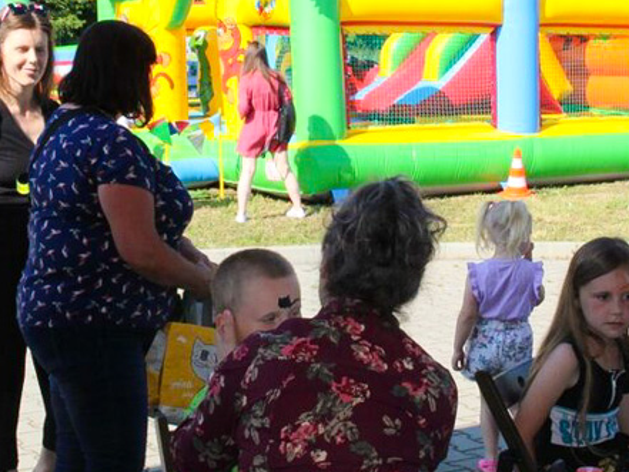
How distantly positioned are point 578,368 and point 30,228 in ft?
5.17

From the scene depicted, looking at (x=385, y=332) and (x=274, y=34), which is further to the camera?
(x=274, y=34)

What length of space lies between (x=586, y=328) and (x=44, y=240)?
1.55 metres

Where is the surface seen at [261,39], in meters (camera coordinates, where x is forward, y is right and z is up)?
(13.79, -0.60, 2.23)

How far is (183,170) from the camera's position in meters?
13.3

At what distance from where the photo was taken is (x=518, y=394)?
3665mm

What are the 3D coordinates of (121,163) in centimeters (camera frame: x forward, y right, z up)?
(312, -49, 18)

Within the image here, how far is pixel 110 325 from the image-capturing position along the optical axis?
127 inches

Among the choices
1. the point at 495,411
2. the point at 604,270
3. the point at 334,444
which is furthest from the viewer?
the point at 604,270

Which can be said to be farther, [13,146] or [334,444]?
[13,146]

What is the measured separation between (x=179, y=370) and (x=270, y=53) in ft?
36.8

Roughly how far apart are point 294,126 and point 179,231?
27.8 ft

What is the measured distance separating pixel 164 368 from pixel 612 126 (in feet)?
38.2

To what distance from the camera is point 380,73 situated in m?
15.5

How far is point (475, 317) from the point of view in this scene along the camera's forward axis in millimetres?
4950

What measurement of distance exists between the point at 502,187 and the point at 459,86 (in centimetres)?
135

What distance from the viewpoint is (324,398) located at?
7.49 feet

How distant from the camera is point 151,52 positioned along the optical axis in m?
3.31

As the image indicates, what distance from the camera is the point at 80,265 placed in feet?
10.5

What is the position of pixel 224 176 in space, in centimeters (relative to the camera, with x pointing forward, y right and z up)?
(1342, -98, 66)

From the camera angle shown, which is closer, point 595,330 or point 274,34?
point 595,330

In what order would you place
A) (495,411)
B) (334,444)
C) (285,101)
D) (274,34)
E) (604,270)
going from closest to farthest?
(334,444) < (495,411) < (604,270) < (285,101) < (274,34)

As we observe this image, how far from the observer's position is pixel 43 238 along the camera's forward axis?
10.6ft
